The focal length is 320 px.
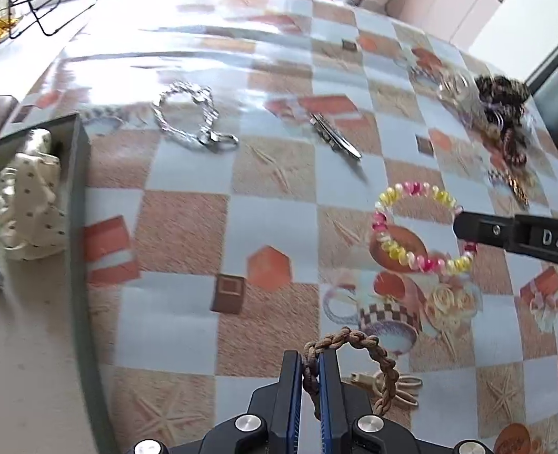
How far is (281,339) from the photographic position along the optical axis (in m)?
0.20

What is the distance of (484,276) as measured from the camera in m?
0.25

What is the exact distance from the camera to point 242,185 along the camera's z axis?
9.79 inches

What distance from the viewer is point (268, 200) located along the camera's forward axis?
0.807 feet

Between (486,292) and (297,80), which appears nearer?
(486,292)

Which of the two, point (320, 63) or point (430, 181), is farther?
point (320, 63)

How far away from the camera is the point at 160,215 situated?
226 mm

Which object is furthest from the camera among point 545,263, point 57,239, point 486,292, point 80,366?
point 545,263

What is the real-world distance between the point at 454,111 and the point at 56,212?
44.2 centimetres

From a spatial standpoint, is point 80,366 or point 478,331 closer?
point 80,366

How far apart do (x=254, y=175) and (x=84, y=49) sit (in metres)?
0.30

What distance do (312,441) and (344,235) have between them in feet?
0.49

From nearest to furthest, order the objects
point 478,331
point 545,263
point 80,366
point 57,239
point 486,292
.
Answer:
point 80,366
point 57,239
point 478,331
point 486,292
point 545,263

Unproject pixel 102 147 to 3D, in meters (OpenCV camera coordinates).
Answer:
(-0.152, -0.073, 0.247)

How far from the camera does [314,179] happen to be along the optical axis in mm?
264

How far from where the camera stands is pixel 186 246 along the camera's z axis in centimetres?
21.8

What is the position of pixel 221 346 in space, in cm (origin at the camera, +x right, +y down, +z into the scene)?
(-3.7, 7.3, 19.1)

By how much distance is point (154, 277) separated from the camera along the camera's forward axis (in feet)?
0.67

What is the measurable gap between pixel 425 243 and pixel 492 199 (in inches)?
5.09

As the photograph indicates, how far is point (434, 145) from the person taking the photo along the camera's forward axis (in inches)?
12.56

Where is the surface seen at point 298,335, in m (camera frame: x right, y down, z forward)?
(0.012, 0.070, 0.202)

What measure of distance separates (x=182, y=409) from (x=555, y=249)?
212 mm

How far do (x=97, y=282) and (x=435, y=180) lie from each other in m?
0.30
